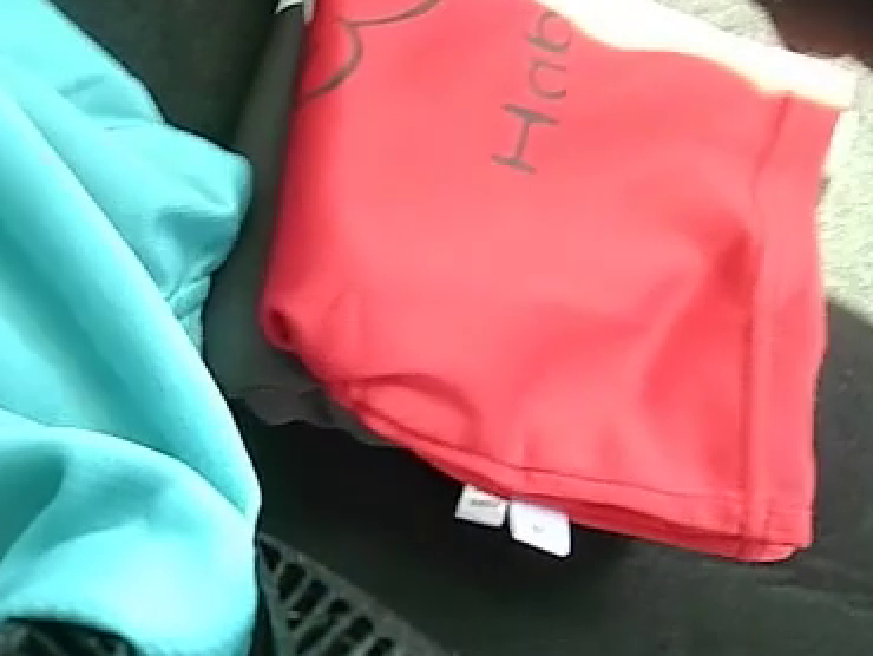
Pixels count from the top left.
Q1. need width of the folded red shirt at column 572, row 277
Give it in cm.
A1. I'd estimate 16.8cm.

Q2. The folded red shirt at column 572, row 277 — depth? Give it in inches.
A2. I'd say 10.6in.

